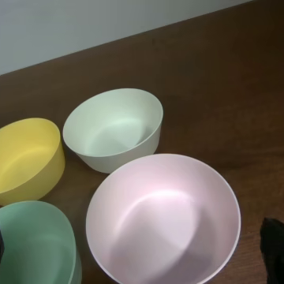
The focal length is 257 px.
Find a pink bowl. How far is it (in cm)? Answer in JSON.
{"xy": [163, 217], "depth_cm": 24.4}
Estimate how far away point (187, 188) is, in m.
0.246
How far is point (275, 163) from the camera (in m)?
0.262
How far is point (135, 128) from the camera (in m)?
0.345
